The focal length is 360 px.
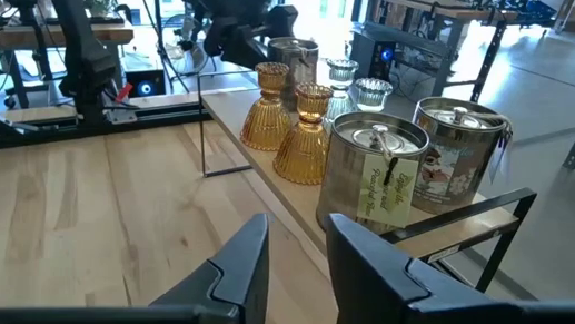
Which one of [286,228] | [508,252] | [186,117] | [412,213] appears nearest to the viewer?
[412,213]

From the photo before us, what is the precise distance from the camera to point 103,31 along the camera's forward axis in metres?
1.516

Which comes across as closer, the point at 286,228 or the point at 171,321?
the point at 171,321

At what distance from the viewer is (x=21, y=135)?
65.0 centimetres

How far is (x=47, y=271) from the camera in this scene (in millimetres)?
416

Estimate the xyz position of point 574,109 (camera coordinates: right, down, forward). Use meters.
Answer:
(2.792, -0.507, 3.618)

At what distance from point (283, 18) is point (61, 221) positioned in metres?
0.440

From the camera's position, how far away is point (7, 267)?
1.353 feet

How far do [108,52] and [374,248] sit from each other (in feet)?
2.412

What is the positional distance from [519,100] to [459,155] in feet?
13.449

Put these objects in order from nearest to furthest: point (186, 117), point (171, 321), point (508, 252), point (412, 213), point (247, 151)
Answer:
1. point (171, 321)
2. point (412, 213)
3. point (247, 151)
4. point (186, 117)
5. point (508, 252)

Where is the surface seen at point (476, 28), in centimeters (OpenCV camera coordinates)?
(178.8, -126.4, 350.5)

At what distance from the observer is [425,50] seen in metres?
3.294

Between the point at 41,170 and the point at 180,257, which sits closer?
the point at 180,257

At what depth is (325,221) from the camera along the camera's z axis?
31.3cm

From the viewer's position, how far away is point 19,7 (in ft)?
4.663

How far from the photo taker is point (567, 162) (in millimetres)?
2671

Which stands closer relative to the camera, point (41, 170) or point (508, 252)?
point (41, 170)

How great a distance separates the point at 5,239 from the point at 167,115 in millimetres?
414

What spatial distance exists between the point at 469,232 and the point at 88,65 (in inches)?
25.76

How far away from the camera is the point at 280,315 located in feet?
1.322

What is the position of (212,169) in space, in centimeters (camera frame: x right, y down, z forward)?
(-13.6, 1.4, 64.9)

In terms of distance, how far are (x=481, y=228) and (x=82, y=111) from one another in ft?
2.333
